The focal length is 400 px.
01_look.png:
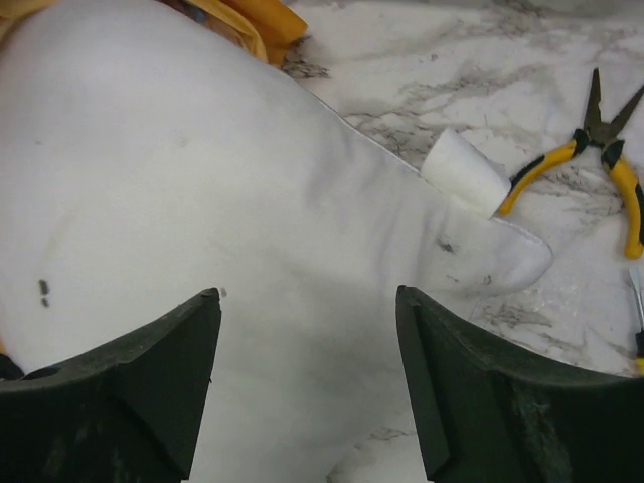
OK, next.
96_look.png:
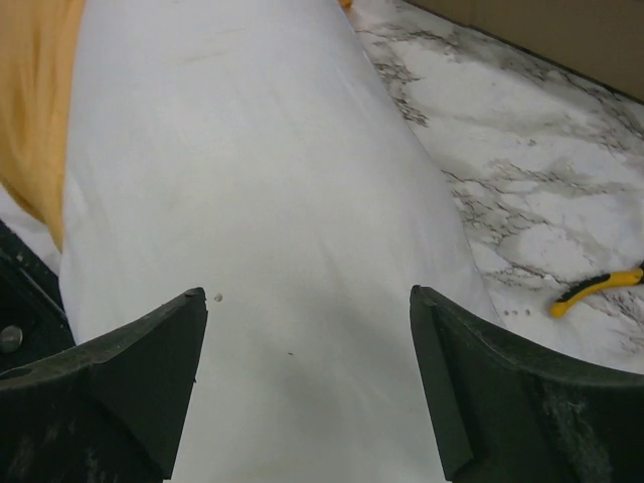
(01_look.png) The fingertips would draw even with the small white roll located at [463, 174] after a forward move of 8 centimeters.
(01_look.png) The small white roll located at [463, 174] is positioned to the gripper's right.
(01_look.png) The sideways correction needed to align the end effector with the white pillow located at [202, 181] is 6 centimeters to the left.
